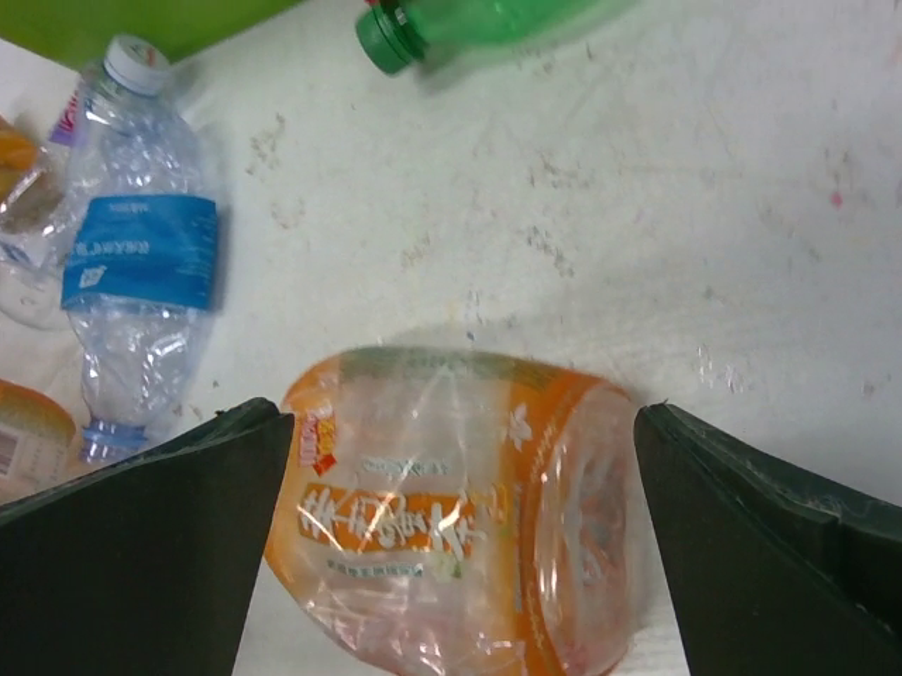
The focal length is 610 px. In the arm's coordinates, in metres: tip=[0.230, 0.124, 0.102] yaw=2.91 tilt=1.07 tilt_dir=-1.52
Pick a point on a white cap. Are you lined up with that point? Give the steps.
White cap: pixel (134, 62)
Going straight down, the gripper lands at: (530, 412)
Gap right in the image ≈ -0.251 m
Gap up in the image ≈ 0.200 m
Image right, in the arm's axes = (cos(yaw), sin(yaw)) = (cos(2.91), sin(2.91)) = (-0.973, 0.230)
Image up, in the arm's axes = (-sin(yaw), cos(yaw)) = (-0.230, -0.973)
Move = gap right × image right + gap up × image up = -0.251 × (-0.973, 0.230) + 0.200 × (-0.230, -0.973) = (0.198, -0.252) m
Goal = tip + move = (0.230, 0.124) + (0.198, -0.252) = (0.428, -0.128) m
Distance to move = √(0.198² + (-0.252)²) = 0.320 m
Lined up (within 0.02 m)? 0.320 ≥ 0.02, so no
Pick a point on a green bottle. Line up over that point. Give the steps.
Green bottle: pixel (437, 28)
Going straight down, the gripper lands at: (530, 412)
Gap right in the image ≈ -0.053 m
Gap up in the image ≈ 0.164 m
Image right, in the arm's axes = (cos(yaw), sin(yaw)) = (cos(2.91), sin(2.91)) = (-0.973, 0.230)
Image up, in the arm's axes = (-sin(yaw), cos(yaw)) = (-0.230, -0.973)
Move = gap right × image right + gap up × image up = -0.053 × (-0.973, 0.230) + 0.164 × (-0.230, -0.973) = (0.014, -0.172) m
Goal = tip + move = (0.230, 0.124) + (0.014, -0.172) = (0.244, -0.048) m
Distance to move = √(0.014² + (-0.172)²) = 0.173 m
Lined up to begin with (within 0.02 m)? 0.173 ≥ 0.02, so no
